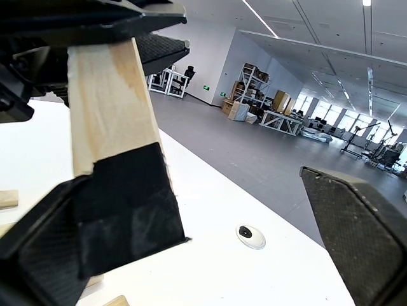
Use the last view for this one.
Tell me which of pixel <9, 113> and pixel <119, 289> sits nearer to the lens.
pixel <9, 113>
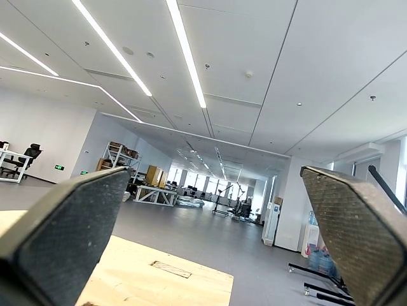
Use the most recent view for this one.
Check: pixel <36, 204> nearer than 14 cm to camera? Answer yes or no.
Yes
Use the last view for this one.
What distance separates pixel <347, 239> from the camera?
It's roughly 7 cm from the lens.
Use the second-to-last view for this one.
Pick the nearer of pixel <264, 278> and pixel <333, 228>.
I'd say pixel <333, 228>.
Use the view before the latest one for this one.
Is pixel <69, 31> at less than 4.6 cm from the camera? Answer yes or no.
No
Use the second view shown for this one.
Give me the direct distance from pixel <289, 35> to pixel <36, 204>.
Best guess: 240 cm.
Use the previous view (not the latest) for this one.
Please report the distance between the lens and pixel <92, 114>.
The depth is 9 cm.
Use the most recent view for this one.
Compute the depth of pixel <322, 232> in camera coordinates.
About 9 cm from the camera.
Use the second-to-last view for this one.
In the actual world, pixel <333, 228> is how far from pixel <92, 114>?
Around 11 cm.
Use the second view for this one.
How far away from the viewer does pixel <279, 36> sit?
It's 197 cm away.
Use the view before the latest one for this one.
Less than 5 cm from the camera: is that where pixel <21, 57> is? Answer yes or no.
No
